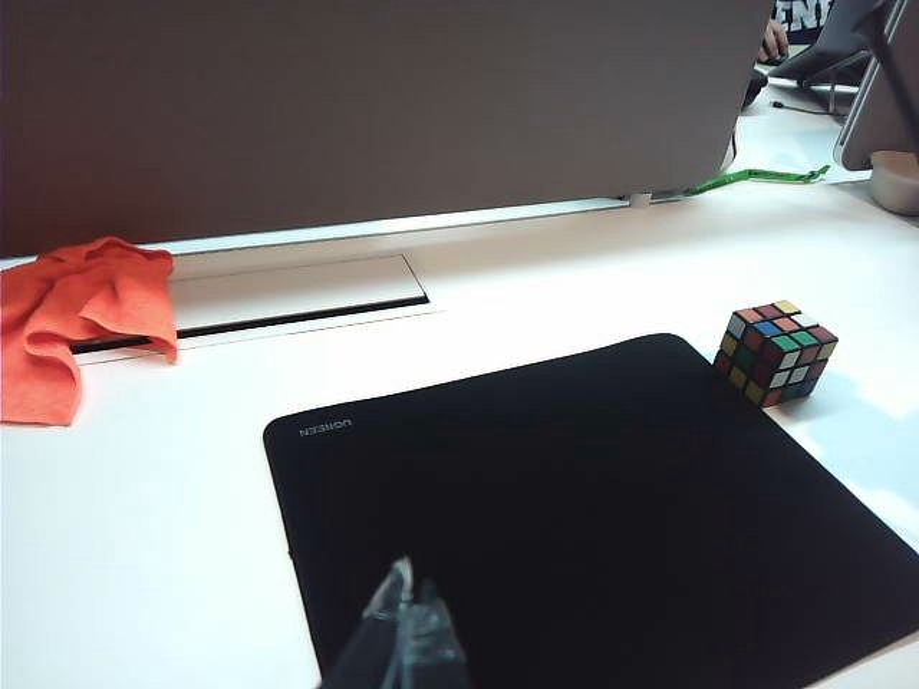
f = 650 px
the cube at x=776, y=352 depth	48.8 centimeters
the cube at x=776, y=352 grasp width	8.1 centimeters
